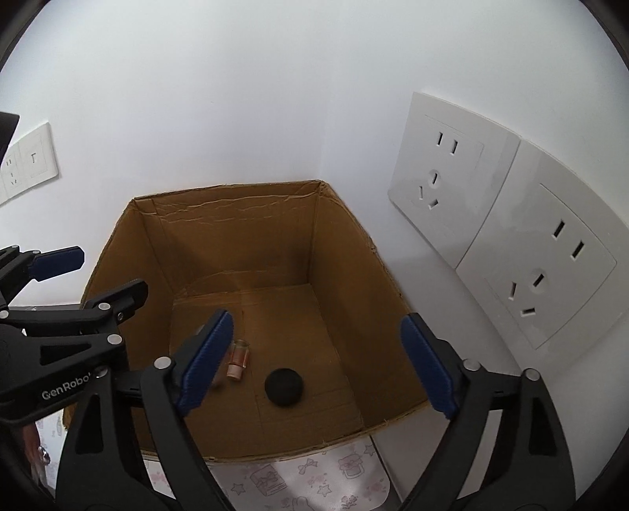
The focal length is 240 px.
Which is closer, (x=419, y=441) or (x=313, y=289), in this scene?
(x=419, y=441)

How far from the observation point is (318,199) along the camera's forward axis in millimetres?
327

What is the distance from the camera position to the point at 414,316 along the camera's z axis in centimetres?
10.0

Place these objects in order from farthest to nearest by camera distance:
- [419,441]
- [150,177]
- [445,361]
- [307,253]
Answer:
1. [307,253]
2. [150,177]
3. [419,441]
4. [445,361]

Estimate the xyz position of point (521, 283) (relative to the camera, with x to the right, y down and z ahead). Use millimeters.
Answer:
(94, 15, 80)

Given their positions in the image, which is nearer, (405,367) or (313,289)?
(405,367)

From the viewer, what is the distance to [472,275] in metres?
0.111

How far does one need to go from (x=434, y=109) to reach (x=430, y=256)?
0.310 ft

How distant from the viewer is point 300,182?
30.9 cm

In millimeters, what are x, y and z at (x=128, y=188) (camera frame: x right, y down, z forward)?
(-248, -84, 249)

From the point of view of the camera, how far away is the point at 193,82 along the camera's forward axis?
0.652 feet

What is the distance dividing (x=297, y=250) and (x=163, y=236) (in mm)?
209

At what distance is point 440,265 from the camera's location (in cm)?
14.0

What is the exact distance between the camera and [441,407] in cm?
6.0

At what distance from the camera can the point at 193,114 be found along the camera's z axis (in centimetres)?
22.5

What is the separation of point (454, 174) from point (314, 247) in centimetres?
27.6

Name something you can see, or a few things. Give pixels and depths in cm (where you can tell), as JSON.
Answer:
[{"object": "pink patterned mat", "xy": [307, 484]}, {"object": "open cardboard box", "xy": [354, 244], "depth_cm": 25.2}]

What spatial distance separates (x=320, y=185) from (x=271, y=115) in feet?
0.367
